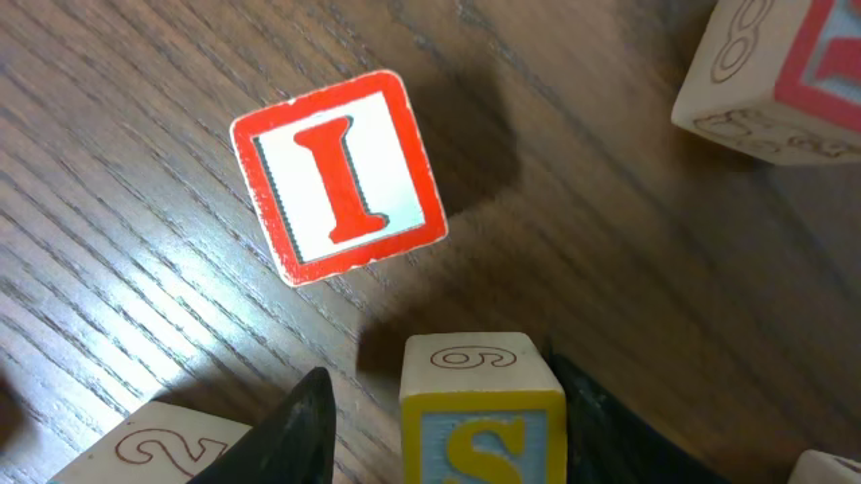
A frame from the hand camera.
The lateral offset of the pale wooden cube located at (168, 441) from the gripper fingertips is 5.7 centimeters left.
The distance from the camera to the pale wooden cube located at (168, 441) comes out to 9.6 centimeters.
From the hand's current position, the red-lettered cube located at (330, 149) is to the left.
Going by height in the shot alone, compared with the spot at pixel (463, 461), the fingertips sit higher.
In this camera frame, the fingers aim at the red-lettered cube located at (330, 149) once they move up.
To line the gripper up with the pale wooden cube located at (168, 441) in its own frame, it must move 0.9 centimeters down.
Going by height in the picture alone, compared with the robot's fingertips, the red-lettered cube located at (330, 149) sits higher.
